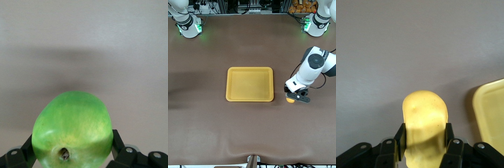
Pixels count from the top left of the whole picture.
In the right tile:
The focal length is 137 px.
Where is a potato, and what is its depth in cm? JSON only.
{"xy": [425, 120], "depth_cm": 14.2}
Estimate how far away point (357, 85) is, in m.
0.286
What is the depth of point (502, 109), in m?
0.298
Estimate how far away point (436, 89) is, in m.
0.292
